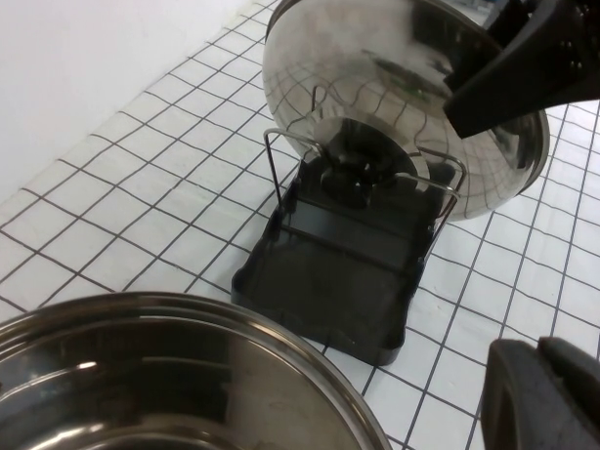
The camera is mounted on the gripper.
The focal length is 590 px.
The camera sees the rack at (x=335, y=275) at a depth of 21.1 in.
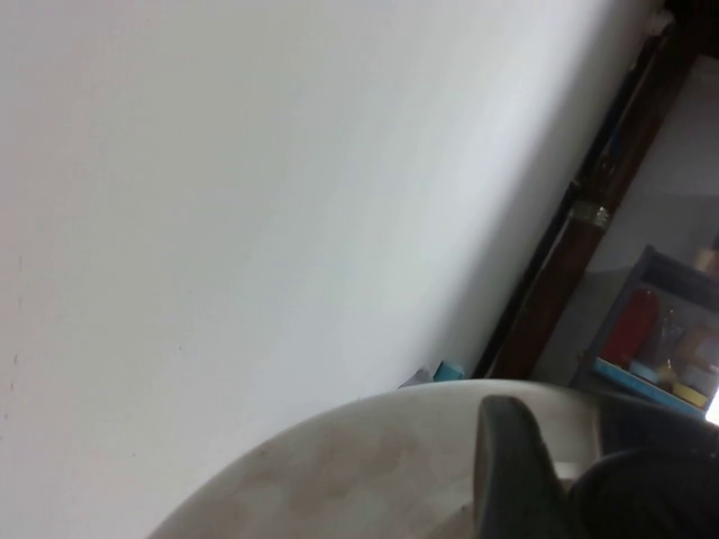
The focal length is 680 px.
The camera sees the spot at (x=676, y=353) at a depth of 123.8 in.
